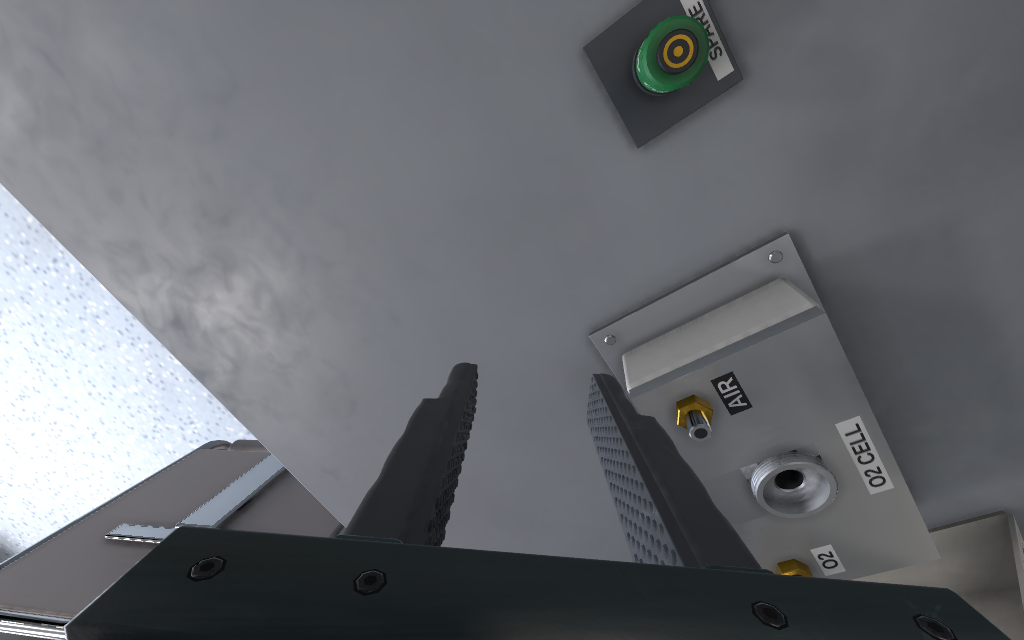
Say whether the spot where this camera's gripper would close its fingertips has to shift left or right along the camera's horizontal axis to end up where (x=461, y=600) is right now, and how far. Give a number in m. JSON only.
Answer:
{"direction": "left", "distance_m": 0.017}

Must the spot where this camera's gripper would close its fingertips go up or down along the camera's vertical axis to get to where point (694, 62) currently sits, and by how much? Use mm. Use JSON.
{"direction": "up", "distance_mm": 155}

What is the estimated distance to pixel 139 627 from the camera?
0.180 ft

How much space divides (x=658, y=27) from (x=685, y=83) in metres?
0.028

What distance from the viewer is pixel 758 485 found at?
0.881 feet

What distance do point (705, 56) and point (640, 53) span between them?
0.031 meters

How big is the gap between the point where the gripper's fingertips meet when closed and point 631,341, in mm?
134

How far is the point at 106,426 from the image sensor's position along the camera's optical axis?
1.735 m

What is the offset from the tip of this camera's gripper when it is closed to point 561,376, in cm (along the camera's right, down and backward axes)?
(2.9, 1.0, -13.5)

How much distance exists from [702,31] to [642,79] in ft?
0.113

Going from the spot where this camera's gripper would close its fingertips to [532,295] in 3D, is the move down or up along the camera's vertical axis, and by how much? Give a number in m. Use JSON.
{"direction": "up", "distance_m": 0.052}

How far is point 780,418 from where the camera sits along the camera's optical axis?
0.845 ft

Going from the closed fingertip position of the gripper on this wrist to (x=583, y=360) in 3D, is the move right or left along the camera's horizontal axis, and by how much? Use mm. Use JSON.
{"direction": "right", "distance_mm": 44}

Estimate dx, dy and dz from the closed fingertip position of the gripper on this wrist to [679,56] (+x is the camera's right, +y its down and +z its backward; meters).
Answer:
(0.067, -0.155, 0.004)

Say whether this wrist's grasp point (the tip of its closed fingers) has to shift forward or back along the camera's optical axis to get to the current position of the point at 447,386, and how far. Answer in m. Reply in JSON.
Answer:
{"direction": "back", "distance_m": 0.033}

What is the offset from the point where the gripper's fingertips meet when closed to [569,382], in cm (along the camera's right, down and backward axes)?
(3.5, 1.5, -13.6)

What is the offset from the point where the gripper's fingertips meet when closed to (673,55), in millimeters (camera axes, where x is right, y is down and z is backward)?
(65, -156, 4)

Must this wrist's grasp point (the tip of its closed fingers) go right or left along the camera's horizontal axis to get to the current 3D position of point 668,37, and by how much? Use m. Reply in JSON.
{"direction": "right", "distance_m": 0.061}

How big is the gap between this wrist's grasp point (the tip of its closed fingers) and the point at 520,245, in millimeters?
129

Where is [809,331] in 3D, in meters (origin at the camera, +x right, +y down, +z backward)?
(0.159, 0.006, -0.234)
